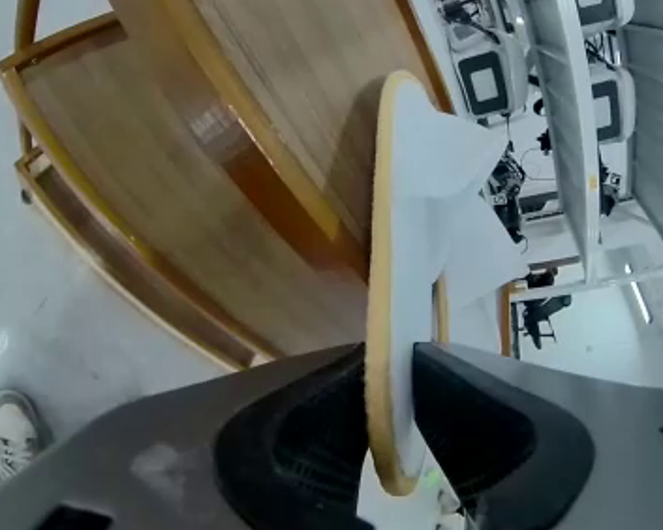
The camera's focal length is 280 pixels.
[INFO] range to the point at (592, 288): 0.96 meters
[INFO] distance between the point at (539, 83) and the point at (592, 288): 1.00 meters
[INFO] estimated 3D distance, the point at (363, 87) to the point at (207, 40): 0.12 meters
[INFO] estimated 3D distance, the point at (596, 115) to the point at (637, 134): 0.58 meters
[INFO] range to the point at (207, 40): 0.07 meters
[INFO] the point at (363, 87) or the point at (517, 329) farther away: the point at (517, 329)
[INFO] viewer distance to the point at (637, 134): 0.78 meters
